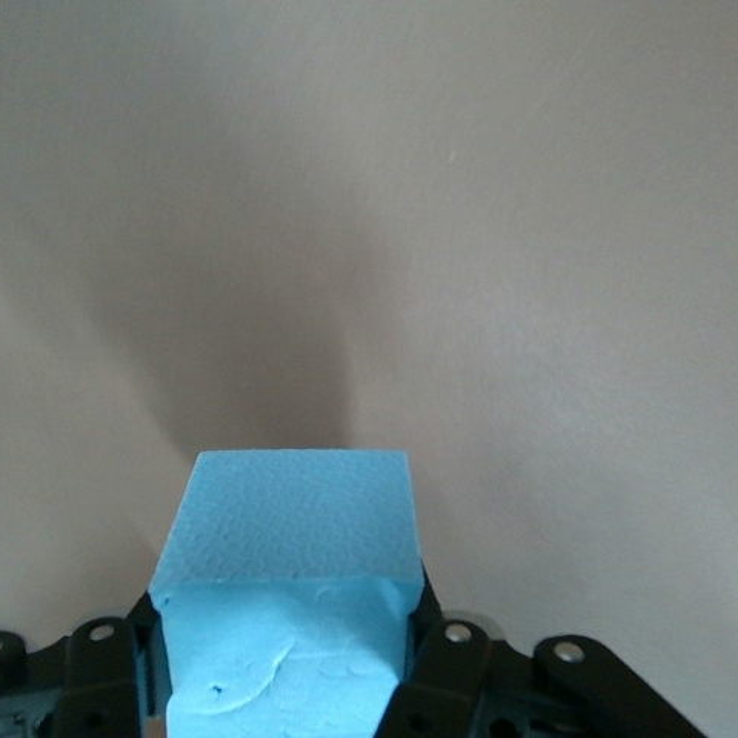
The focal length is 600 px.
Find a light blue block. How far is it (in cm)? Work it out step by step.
Pixel: (286, 588)
Edge pixels: (151, 594), (420, 594)
Size in pixels = 420 - 151 = 269 px
Physical size ≈ 5.6 cm
Depth = focal length * physical size / size in pixels = 600 * 5.6 / 269 = 12.5 cm
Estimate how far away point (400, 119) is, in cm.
19.8
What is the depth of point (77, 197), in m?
0.21
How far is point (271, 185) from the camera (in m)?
0.21
